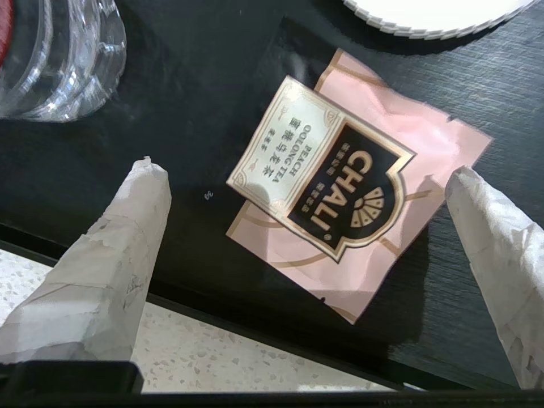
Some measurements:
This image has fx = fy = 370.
Query: Can you tell how far the surface at x=355, y=336 is from the camera?
Result: 15.4 centimeters.
Query: Depth ordering question: the surface at x=465, y=156 in front of the surface at x=17, y=87 relative to the camera?
Result: No.
Query: which is nearer, the surface at x=327, y=80 or the surface at x=68, y=126
Result: The surface at x=327, y=80.
Query: How far does the surface at x=504, y=382 lie from the point of view of this shot?
Result: 14.7 centimeters.
Query: Looking at this photo, what's the depth of the surface at x=150, y=33?
Result: 15.1 centimeters.
Query: How long would a straight line from the surface at x=17, y=87 to the surface at x=150, y=33 be?
Result: 6.0 centimeters.
